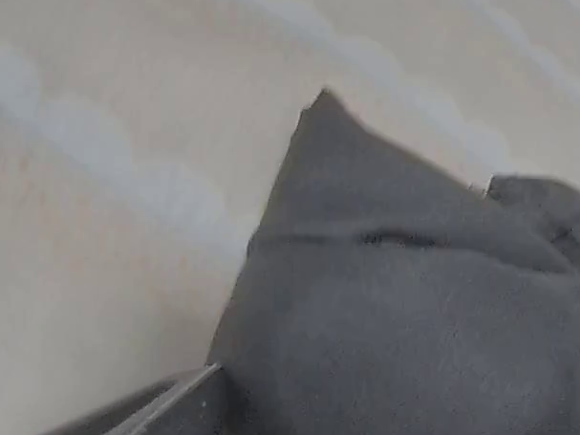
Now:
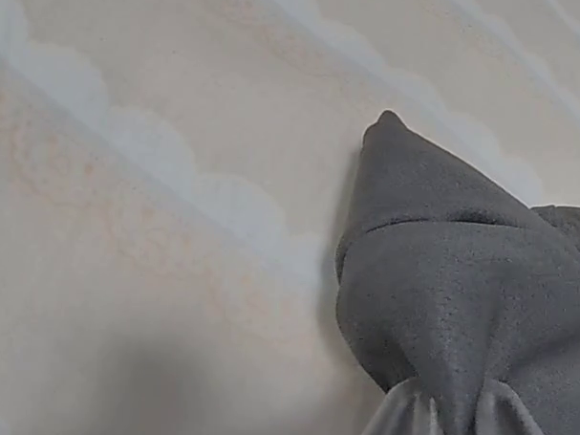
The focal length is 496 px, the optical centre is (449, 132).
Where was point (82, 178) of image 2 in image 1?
[19, 171]
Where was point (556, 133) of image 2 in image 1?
[526, 93]
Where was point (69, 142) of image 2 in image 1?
[5, 137]
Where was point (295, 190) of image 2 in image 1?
[236, 169]
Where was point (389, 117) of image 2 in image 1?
[326, 98]
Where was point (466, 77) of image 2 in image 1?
[426, 39]
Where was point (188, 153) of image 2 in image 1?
[124, 138]
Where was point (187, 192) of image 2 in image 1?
[124, 178]
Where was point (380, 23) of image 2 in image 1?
out of view
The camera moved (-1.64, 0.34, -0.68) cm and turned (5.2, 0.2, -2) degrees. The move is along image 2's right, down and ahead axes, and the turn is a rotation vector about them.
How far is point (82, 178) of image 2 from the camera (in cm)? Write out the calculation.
In image 1: (19, 171)
Lens distortion: too large to triangulate
Depth ≈ 9.9 cm
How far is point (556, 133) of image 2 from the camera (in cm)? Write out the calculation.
In image 1: (526, 93)
Lens distortion: small
With the camera's turn undone = (526, 93) rotated by (-5.2, -0.2, 2) degrees = (525, 141)
Parallax in x = 525 - 556 = -31 px
Pixels from centre = 525 - 449 = 76 px
Depth = (focal length × move right - pixels from centre × move ahead) / parallax = (496 × (-1.64) - 76 × (-0.68)) / (-31) = (-813.44 - (-51.68)) / (-31) = -761.76 / (-31) = 24.6 cm
